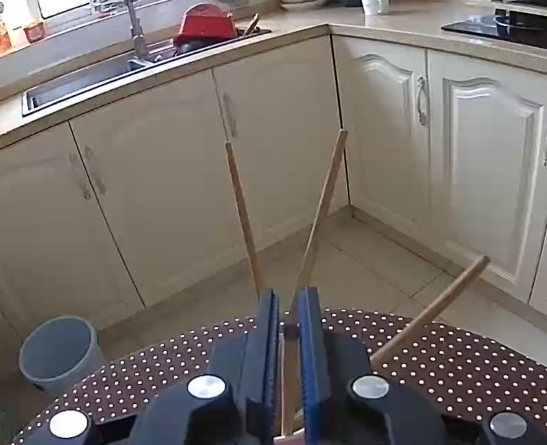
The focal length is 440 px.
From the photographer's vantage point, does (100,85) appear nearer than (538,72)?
No

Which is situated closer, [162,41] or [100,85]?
[100,85]

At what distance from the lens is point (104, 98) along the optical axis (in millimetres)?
1058

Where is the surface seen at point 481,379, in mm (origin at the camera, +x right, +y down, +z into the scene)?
(172, 134, 327)

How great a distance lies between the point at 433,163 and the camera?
4.037ft

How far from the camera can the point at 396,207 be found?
58.14 inches

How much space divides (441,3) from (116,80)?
1.182 m

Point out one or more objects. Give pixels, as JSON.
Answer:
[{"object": "chopstick", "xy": [287, 379]}]

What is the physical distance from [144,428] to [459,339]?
36.3cm

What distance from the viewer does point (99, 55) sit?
4.878 ft

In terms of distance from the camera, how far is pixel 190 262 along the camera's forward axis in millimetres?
1423

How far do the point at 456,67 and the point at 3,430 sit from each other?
4.763 ft

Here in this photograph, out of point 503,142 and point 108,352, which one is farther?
point 108,352

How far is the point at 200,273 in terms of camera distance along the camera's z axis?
146.4 cm

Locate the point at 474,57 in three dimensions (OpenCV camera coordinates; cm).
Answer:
(47.8, -38.7, 93.0)

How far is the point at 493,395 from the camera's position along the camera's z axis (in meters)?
0.310

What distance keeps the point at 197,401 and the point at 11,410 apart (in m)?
1.359

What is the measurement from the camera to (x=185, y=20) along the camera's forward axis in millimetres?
1337
